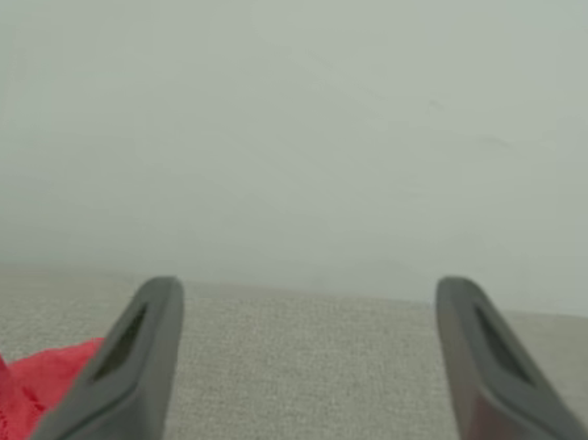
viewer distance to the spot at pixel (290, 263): 634 millimetres
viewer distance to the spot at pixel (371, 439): 292 millimetres
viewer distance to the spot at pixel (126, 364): 89 millimetres
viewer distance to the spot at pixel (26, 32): 571 millimetres
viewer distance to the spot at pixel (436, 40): 542 millimetres
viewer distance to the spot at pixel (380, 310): 422 millimetres
